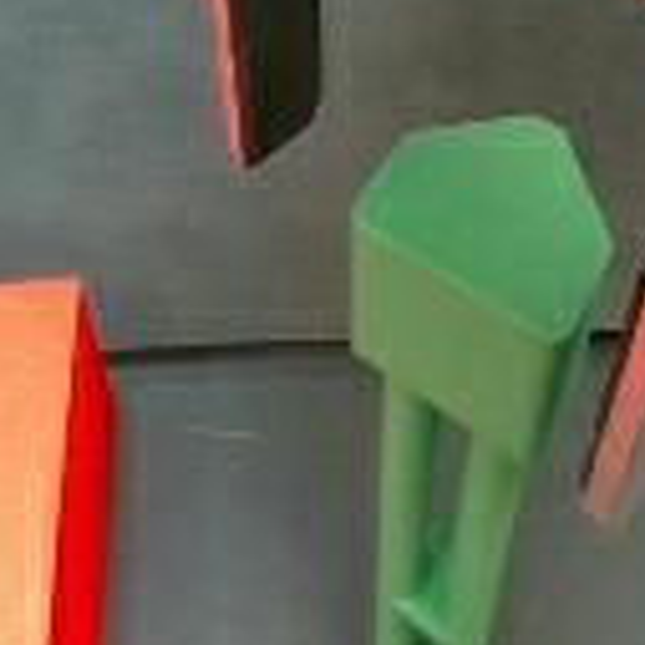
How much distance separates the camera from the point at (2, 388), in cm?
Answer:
24.8 cm
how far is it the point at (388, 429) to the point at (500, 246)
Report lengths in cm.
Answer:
4.9 cm
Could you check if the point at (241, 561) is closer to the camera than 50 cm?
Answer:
Yes
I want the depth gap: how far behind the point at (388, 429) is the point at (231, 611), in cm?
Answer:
9.2 cm
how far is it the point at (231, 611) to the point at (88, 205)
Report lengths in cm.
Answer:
12.7 cm
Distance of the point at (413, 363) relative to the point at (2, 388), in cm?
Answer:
15.5 cm
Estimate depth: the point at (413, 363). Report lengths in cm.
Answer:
14.3 cm
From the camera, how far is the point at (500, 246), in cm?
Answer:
13.0 cm
